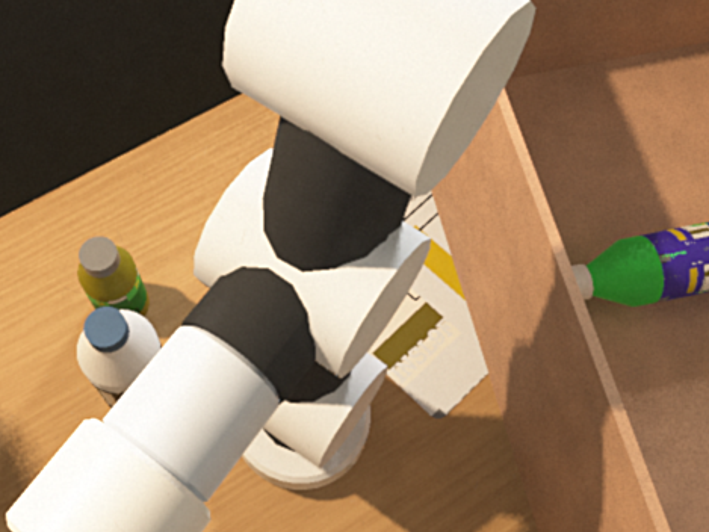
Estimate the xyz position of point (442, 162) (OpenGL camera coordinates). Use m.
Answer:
(0.035, 0.042, -0.357)

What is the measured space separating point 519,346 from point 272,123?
0.340m

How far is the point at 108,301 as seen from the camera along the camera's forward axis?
0.687m

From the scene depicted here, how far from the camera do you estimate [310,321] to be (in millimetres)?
420

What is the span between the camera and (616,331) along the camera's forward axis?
0.764 metres

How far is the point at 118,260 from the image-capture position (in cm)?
66.7

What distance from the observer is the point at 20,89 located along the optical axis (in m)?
0.998

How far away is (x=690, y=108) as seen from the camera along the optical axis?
86.6 centimetres

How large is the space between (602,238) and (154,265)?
0.404m

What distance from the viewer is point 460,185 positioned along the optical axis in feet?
2.360

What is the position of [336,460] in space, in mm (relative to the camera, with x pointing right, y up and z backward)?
(-14, -151, -671)

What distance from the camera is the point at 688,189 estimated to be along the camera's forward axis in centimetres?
82.8
